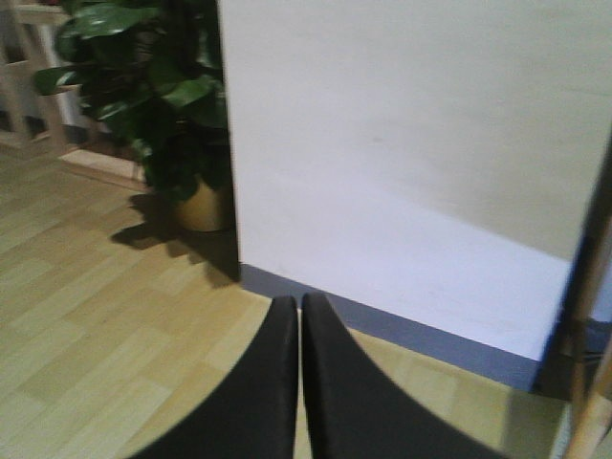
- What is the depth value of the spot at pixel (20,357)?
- 1.395 metres.
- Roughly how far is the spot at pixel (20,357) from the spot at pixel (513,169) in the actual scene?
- 1.428 metres.
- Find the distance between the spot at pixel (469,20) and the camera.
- 0.820 metres.
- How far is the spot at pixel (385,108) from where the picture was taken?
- 0.951 metres.
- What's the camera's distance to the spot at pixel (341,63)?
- 0.957 metres.
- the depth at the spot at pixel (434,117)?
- 0.906 metres.
